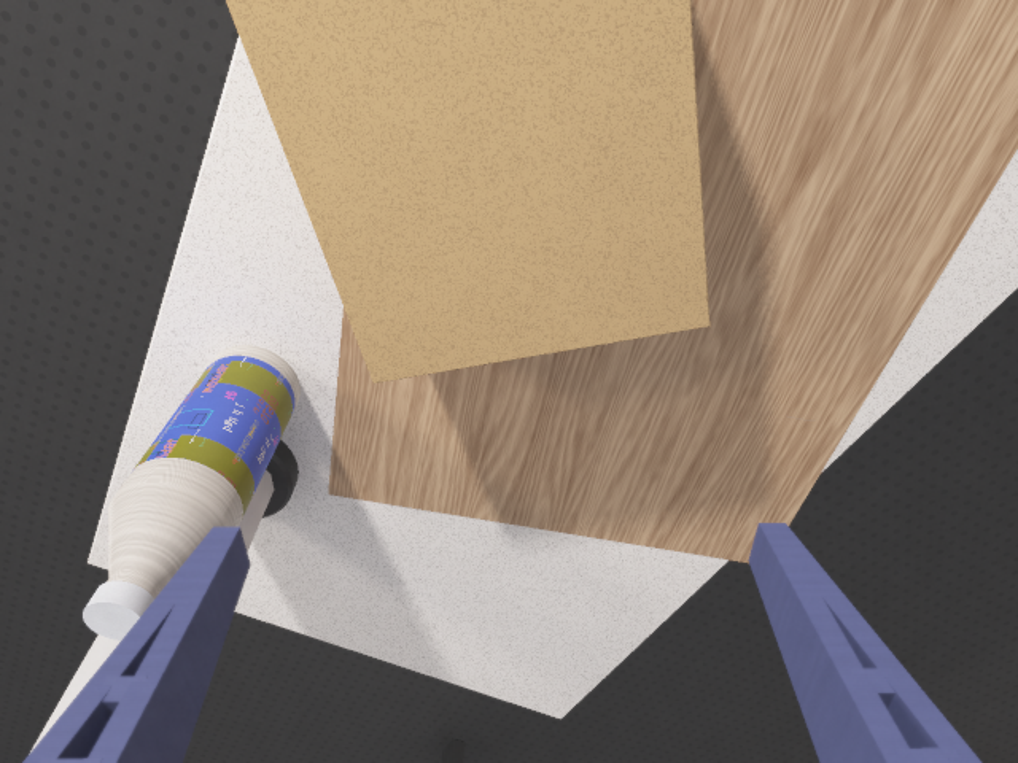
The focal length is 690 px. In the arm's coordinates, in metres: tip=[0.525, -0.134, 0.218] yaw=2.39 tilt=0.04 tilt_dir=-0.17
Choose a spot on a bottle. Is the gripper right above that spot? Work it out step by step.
Bottle: pixel (193, 479)
Going straight down, the gripper lands at: (517, 136)
Gap right in the picture ≈ -0.180 m
Gap up in the picture ≈ -0.178 m
Picture right, in the arm's axes = (cos(yaw), sin(yaw)) = (cos(2.39), sin(2.39)) = (-0.731, 0.683)
Picture up, in the arm's axes = (-sin(yaw), cos(yaw)) = (-0.683, -0.731)
Move = gap right * picture right + gap up * picture up = -0.180 * (-0.731, 0.683) + (-0.178) * (-0.683, -0.731) = (0.253, 0.007) m
Goal = tip + move = (0.525, -0.134) + (0.253, 0.007) = (0.778, -0.127) m
Length of the move = sqrt(0.253^2 + 0.007^2) = 0.253 m
Lined up (within 0.02 m)? 0.253 >= 0.02, so no
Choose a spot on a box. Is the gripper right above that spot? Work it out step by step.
Box: pixel (492, 169)
Going straight down, the gripper lands at: (517, 136)
Gap right in the picture ≈ -0.012 m
Gap up in the picture ≈ -0.015 m
Picture right, in the arm's axes = (cos(yaw), sin(yaw)) = (cos(2.39), sin(2.39)) = (-0.731, 0.683)
Picture up, in the arm's axes = (-sin(yaw), cos(yaw)) = (-0.683, -0.731)
Move = gap right * picture right + gap up * picture up = -0.012 * (-0.731, 0.683) + (-0.015) * (-0.683, -0.731) = (0.019, 0.003) m
Goal = tip + move = (0.525, -0.134) + (0.019, 0.003) = (0.544, -0.131) m
Length of the move = sqrt(0.019^2 + 0.003^2) = 0.019 m
Lined up (within 0.02 m)? 0.019 < 0.02, so yes
